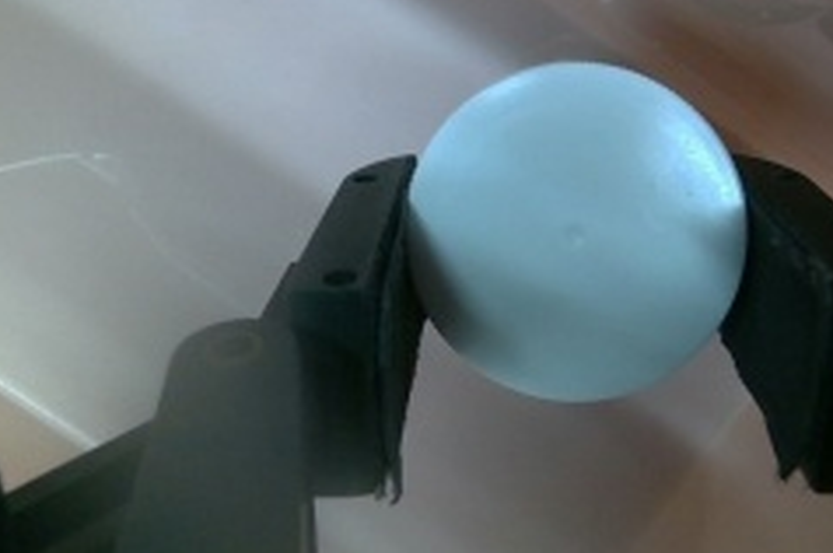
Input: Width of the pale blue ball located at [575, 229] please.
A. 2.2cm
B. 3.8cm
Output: B
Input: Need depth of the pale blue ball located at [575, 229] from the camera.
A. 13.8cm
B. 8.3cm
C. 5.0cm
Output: B
